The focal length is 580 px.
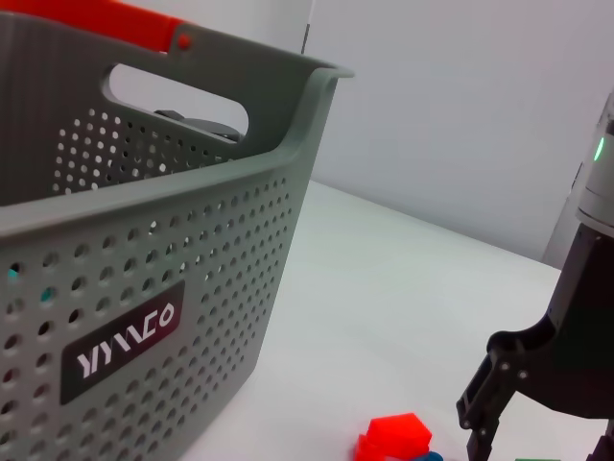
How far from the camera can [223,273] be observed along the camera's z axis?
247 millimetres

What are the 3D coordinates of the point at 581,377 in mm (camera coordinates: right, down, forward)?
(111, 57, 233)

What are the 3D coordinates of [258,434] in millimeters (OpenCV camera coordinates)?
(-23, 110, 323)

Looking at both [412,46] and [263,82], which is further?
[412,46]

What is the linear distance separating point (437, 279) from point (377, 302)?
0.113 metres

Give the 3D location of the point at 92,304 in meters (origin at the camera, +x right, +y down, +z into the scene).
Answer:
(-0.061, 0.021, 0.172)

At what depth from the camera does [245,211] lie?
0.807ft

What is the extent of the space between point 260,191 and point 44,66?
9.17 inches

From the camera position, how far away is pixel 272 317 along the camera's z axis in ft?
1.475

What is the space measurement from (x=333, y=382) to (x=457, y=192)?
495 mm

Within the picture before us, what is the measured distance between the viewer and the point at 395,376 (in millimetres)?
412

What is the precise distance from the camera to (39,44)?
39.5 cm

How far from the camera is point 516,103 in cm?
76.3

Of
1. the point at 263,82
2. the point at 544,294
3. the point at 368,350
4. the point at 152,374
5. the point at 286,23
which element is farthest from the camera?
the point at 286,23

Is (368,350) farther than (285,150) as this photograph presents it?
Yes

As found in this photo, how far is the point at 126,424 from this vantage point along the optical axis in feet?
0.699

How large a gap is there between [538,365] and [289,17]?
0.638m

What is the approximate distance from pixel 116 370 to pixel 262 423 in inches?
6.17

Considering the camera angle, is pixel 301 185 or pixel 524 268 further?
pixel 524 268

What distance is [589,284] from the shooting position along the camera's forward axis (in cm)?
21.6

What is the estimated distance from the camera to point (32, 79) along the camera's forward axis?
1.315 feet

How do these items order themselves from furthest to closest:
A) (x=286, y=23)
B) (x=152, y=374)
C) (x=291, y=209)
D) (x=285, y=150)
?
1. (x=286, y=23)
2. (x=291, y=209)
3. (x=285, y=150)
4. (x=152, y=374)

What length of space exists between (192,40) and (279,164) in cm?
17.1
